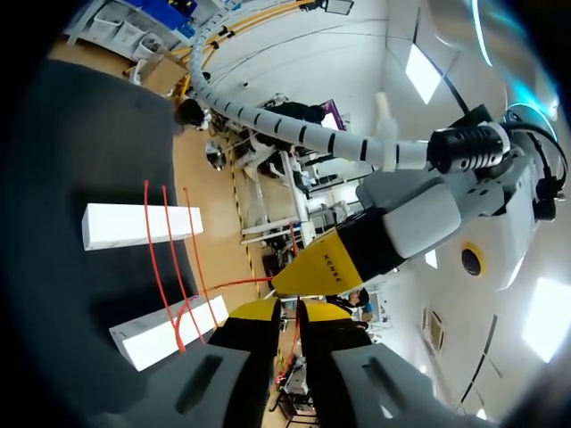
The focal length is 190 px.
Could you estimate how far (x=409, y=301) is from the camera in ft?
12.072

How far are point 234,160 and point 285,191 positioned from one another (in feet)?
6.135

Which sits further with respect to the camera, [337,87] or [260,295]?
[337,87]

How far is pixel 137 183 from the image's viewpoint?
1.152 feet

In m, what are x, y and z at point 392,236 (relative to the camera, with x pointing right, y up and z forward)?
(0.040, -0.007, 0.066)

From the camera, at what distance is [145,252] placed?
0.346 meters

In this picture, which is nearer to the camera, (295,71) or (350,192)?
(295,71)

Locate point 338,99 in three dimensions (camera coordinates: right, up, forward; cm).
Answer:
(93.1, 229.7, 303.0)

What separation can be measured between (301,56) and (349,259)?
2.803 metres

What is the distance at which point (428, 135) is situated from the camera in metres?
1.881

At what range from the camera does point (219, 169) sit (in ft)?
6.498

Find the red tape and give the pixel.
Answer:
[177,327]

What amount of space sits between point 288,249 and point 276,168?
1.342 metres

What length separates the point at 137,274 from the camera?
0.308 m

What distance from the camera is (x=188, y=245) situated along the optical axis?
1333 millimetres

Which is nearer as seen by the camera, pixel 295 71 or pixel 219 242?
pixel 219 242

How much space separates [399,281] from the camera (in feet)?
12.816

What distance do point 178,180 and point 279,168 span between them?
2.033m
